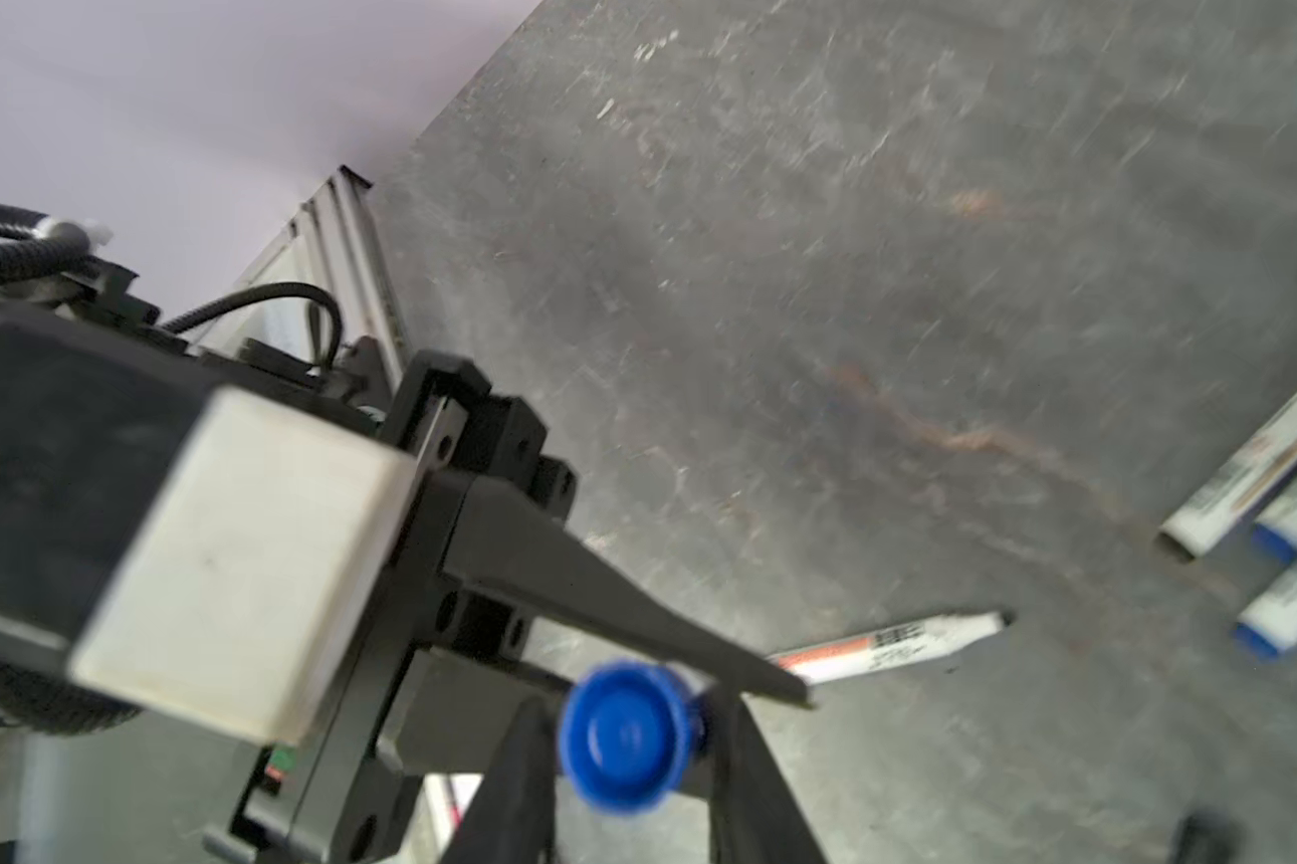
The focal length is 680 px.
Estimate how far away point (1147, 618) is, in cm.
24.8
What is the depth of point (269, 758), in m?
0.131
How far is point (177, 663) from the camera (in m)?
0.067
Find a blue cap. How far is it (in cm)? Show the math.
Position in the image: (634, 726)
Endpoints: (566, 704), (686, 766)
Apparent size = √((686 - 566)² + (766 - 704)²) = 135 px
Physical size ≈ 1.5 cm
Depth = focal length × physical size / apparent size = 680 × 1.5 / 135 = 7.6 cm
